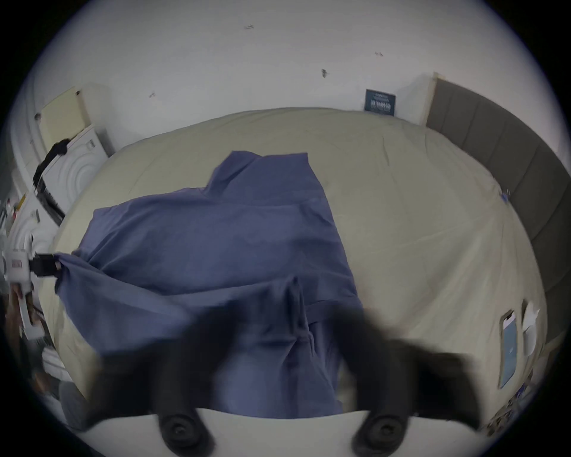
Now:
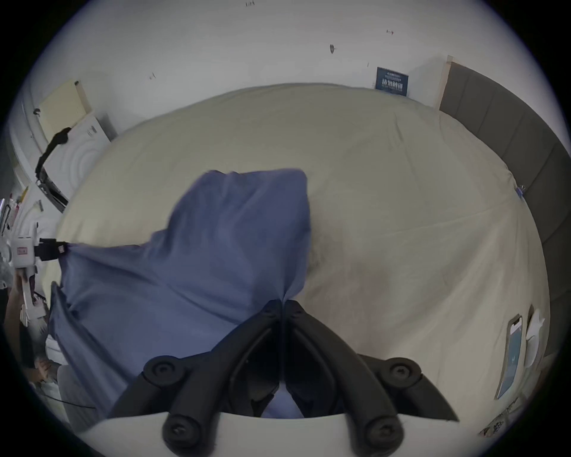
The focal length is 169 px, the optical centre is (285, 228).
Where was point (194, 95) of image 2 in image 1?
[191, 116]
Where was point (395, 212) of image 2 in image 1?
[382, 232]
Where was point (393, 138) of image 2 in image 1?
[381, 161]
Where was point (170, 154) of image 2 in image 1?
[172, 176]
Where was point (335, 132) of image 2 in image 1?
[327, 159]
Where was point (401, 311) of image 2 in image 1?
[390, 318]
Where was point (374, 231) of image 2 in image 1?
[363, 249]
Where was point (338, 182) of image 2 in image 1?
[330, 207]
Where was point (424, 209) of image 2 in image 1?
[409, 226]
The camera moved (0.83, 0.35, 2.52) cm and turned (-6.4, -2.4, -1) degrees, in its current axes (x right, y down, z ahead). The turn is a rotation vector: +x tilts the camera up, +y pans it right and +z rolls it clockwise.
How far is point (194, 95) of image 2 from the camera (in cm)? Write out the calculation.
Same point in image 1: (191, 116)
Lens distortion: too large to triangulate
Depth ≈ 64.2 cm
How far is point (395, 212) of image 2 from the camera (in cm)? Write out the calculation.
Same point in image 1: (382, 232)
Lens distortion: too large to triangulate
Depth ≈ 17.8 cm
